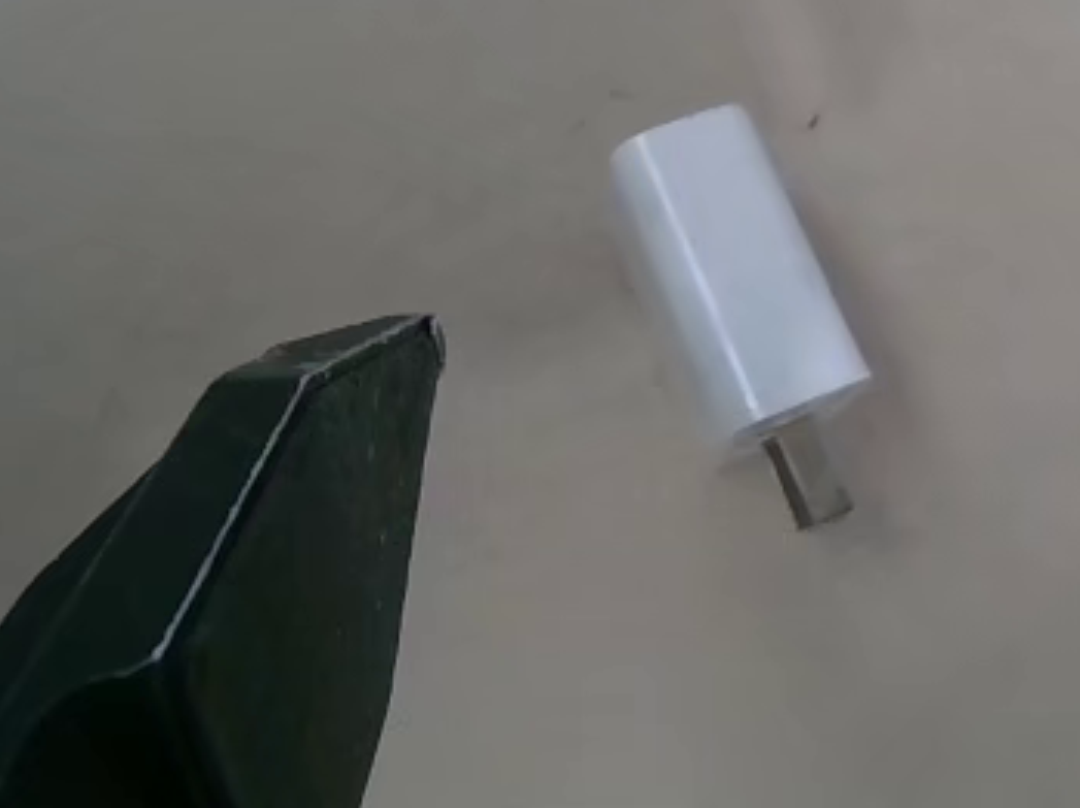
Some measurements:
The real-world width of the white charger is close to 2.2 cm.
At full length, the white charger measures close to 6.3 cm.
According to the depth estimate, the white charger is 16.7 cm from the camera.
